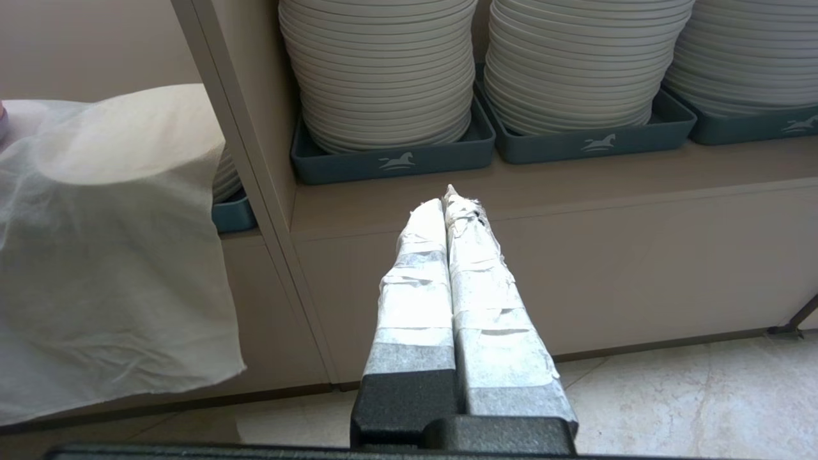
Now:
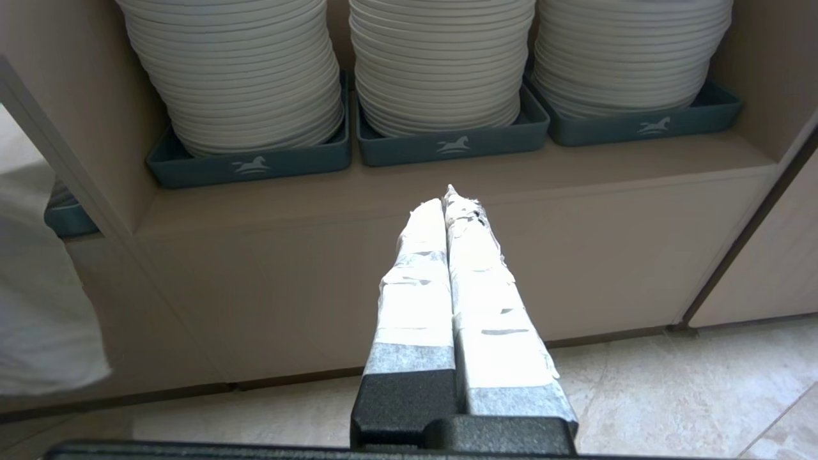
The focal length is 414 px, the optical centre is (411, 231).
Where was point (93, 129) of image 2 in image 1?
[265, 123]
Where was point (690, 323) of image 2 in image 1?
[799, 325]
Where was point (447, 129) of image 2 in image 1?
[592, 126]
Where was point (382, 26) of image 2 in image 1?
[545, 21]
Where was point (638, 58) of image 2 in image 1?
[795, 54]
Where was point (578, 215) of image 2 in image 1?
[722, 214]
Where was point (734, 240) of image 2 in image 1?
out of view
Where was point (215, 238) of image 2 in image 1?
[368, 235]
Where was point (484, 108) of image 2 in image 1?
[631, 105]
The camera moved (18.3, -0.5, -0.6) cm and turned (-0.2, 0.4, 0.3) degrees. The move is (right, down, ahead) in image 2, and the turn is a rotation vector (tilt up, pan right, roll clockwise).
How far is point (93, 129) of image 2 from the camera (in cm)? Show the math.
Match in image 1: (265, 123)
Lens distortion: small
With the camera's turn undone = (265, 123) rotated by (0.2, -0.4, -0.3) degrees = (261, 122)
Disparity in x = 261 - 93 = 168 px
Pixels from centre = 261 - 411 = -150 px
Depth = (focal length · move right - pixels from centre · move ahead) / disparity = (414 · 18.3 - (-150) · (-0.6)) / 168 = (7576.2 - 90) / 168 = 7486.2 / 168 = 44.6 cm
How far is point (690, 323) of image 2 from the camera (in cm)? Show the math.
Match in image 1: (799, 325)
Lens distortion: small
With the camera's turn undone = (799, 325) rotated by (0.2, -0.4, -0.3) degrees = (794, 321)
Disparity in x = 794 - 690 = 104 px
Pixels from centre = 794 - 411 = 383 px
Depth = (focal length · move right - pixels from centre · move ahead) / disparity = (414 · 18.3 - 383 · (-0.6)) / 104 = (7576.2 - (-229.8)) / 104 = 7806 / 104 = 75.1 cm
